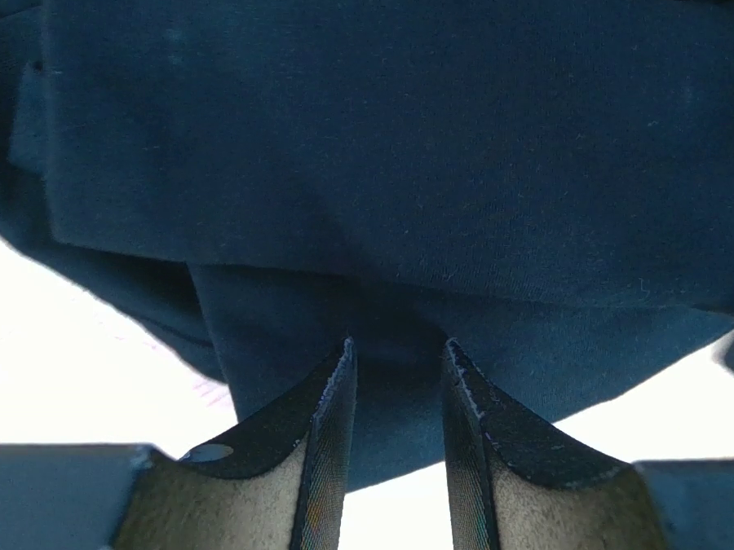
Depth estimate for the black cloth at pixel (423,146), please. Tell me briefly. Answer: Close to 4.8 in.
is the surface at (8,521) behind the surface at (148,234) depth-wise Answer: no
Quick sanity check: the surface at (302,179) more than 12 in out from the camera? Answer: no
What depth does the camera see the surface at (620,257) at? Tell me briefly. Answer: About 4.9 in.
